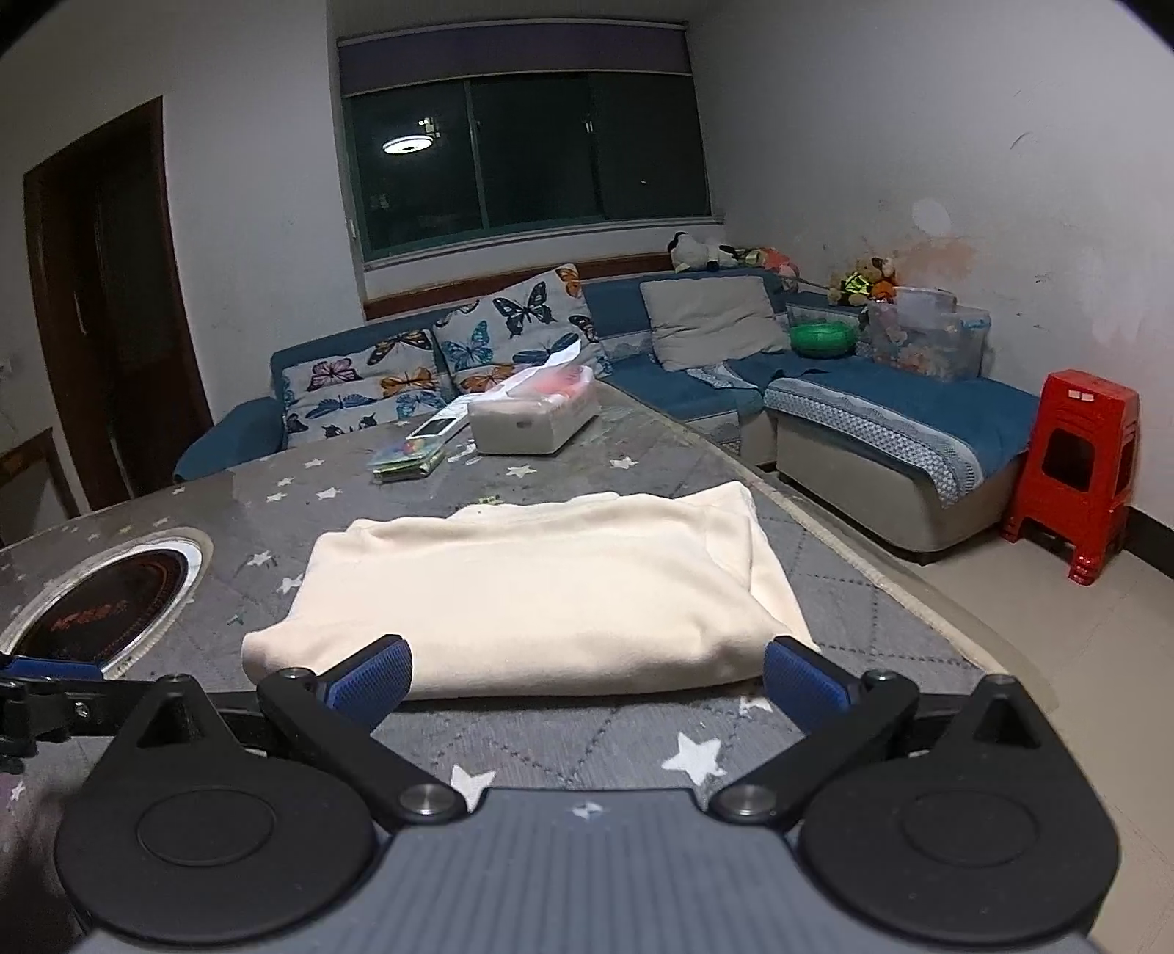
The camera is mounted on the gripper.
Does the tissue box at column 540, row 415 have a width larger than 4 cm? Format: JSON -> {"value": true}
Toward the tissue box at column 540, row 415: does the cream garment at column 596, row 594 go closer to the camera or farther from the camera? Format: JSON -> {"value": "farther"}
Vertically in the frame, which direction is the cream garment at column 596, row 594 from the tissue box at column 540, row 415: down or up? Format: JSON -> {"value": "down"}
